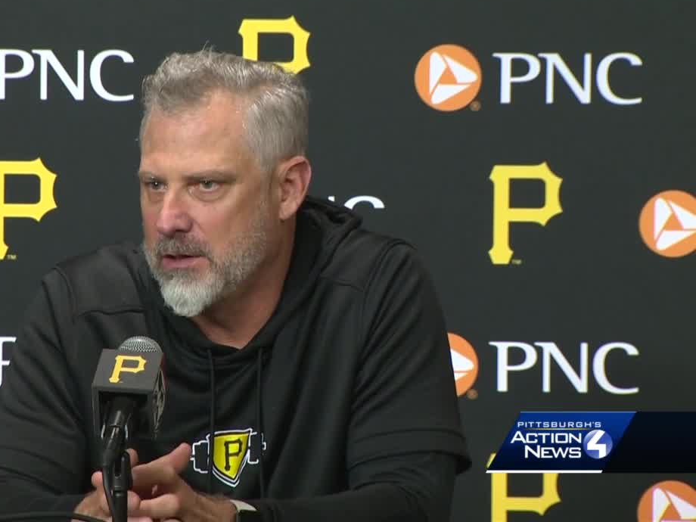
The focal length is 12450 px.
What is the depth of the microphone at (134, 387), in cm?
1390.0
